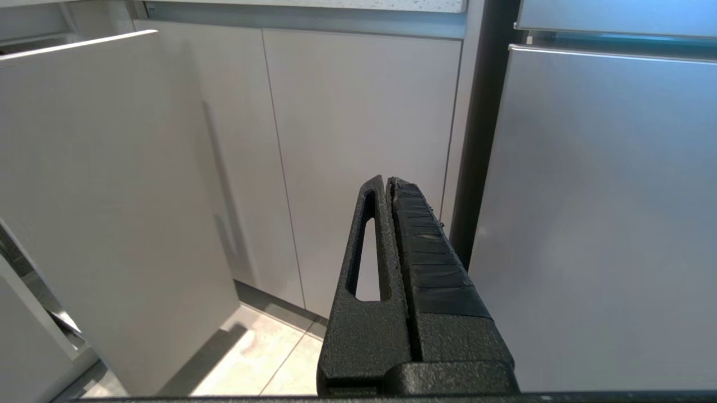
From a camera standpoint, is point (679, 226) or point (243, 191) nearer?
point (679, 226)

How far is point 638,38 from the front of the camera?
284 millimetres

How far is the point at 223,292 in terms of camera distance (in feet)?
2.66

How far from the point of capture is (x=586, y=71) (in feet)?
1.00

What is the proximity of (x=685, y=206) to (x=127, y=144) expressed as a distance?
2.179ft

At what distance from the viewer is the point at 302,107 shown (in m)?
0.57

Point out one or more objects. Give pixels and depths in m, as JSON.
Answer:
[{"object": "tall refrigerator door", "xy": [605, 212], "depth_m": 0.356}]

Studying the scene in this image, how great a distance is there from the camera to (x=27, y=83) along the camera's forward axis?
0.41 meters

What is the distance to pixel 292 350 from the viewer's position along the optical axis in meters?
0.88

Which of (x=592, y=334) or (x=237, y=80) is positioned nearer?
(x=592, y=334)

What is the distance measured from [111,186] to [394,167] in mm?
407

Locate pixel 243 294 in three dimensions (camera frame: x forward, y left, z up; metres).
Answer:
(0.999, 0.321, -0.249)

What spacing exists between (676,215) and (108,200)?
669 mm

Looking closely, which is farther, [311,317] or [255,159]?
[311,317]

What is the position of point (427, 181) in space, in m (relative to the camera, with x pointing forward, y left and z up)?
(0.537, -0.101, 0.035)

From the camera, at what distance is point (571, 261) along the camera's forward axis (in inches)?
15.83

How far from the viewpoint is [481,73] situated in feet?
1.43

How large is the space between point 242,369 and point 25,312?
17.10 inches
